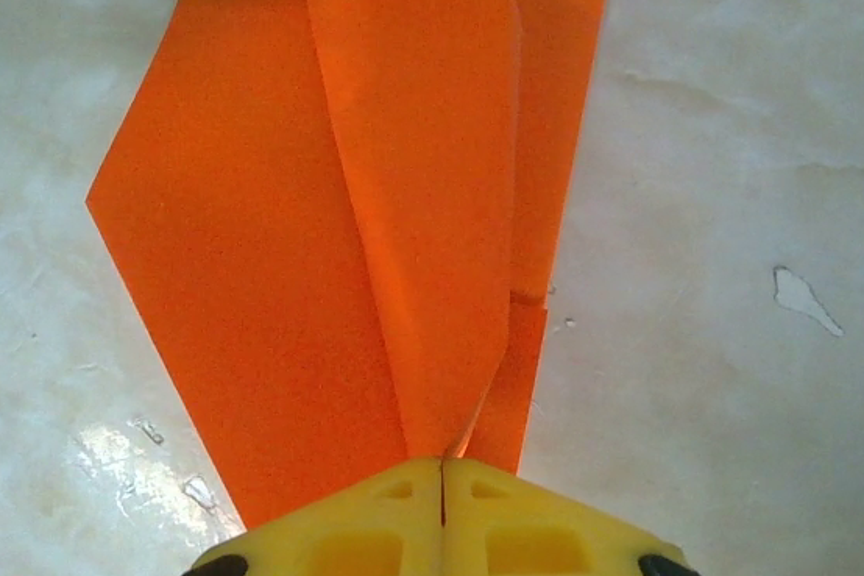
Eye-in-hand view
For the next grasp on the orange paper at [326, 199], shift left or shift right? Left.
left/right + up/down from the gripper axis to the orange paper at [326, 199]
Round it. 2 cm to the left / 3 cm up.
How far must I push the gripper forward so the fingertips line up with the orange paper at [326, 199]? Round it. 6 cm.
